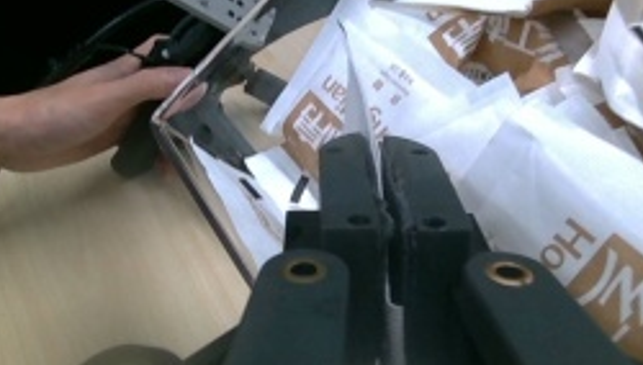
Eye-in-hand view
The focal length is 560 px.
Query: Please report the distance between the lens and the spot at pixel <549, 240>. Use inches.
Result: Estimated at 4.2 in.
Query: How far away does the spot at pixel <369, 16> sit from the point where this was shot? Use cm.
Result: 16.2 cm or so.
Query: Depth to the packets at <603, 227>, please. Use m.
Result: Somewhere near 0.100 m.
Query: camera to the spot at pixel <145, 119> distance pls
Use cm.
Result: That's 40.6 cm.
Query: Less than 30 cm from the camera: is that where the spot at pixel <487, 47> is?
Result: yes
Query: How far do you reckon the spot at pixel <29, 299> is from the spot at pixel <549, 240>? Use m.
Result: Straight line: 0.362 m.
